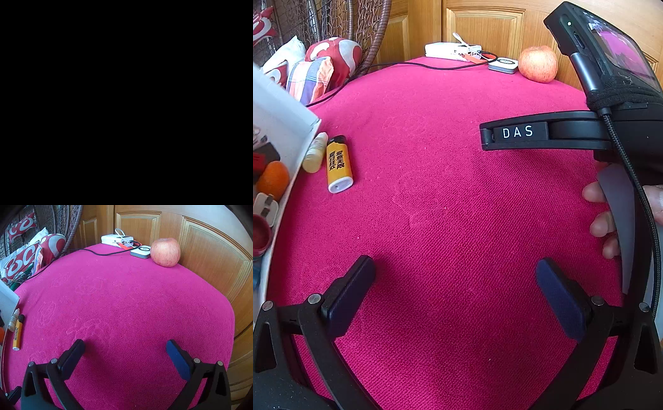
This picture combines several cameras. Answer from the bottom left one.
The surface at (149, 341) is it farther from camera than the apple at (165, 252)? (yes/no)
no
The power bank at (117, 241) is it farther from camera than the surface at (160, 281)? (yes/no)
yes
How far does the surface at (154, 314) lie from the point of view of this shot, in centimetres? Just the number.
13.8
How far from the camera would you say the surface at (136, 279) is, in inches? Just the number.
7.3
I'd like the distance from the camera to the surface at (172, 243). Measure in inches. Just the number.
6.6
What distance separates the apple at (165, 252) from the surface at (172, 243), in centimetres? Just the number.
3.3
